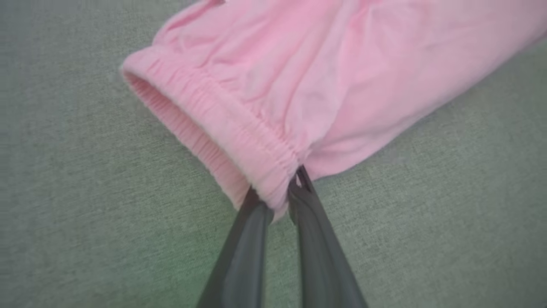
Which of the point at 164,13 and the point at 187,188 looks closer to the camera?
the point at 187,188

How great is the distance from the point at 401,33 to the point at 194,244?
0.17 metres

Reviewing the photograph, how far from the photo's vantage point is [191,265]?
10.2 centimetres

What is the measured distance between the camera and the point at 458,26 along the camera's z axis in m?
0.14

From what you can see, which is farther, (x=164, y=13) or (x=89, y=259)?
(x=164, y=13)

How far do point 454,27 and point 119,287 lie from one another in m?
0.25

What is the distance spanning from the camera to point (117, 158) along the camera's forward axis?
0.11 m

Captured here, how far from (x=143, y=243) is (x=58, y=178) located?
0.06 meters

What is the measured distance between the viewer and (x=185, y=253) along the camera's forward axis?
103mm

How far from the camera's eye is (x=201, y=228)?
10.7 cm

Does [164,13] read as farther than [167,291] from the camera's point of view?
Yes

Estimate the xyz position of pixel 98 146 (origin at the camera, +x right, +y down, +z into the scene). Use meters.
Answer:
(-0.096, 0.000, 0.114)

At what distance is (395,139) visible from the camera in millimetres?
130

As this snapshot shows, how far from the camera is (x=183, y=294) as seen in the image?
0.10m

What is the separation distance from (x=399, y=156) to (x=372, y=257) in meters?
0.06

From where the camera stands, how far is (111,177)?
10.9cm

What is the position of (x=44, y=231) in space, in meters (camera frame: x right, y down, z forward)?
(-0.114, 0.044, 0.099)

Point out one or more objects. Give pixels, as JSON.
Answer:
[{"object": "gathered waistband", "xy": [239, 128]}]
